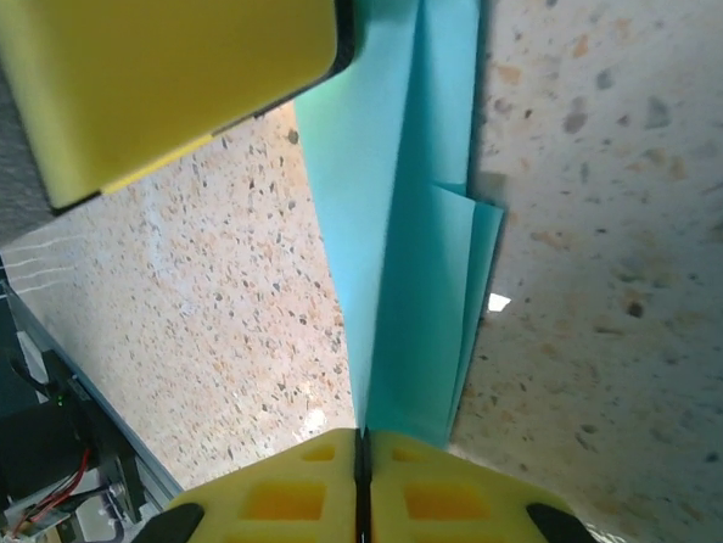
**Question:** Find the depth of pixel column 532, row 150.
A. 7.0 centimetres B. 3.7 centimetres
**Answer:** A

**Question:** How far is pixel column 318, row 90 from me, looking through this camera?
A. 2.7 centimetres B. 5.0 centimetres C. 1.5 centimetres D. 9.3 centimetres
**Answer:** D

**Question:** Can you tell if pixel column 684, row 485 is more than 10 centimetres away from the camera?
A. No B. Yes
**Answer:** A

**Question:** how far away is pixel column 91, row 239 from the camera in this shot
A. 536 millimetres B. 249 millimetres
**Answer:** B

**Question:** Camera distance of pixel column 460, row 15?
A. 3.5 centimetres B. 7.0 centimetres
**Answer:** B

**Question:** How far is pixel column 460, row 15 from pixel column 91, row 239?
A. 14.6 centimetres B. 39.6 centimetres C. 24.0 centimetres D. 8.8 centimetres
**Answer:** C

